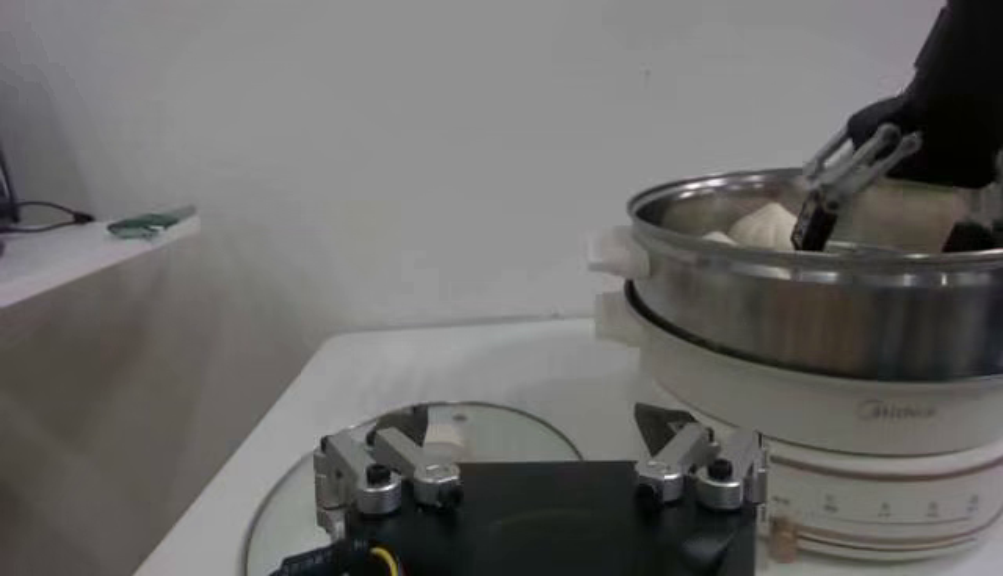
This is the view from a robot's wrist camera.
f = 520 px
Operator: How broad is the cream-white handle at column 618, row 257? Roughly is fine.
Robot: 0.04 m.
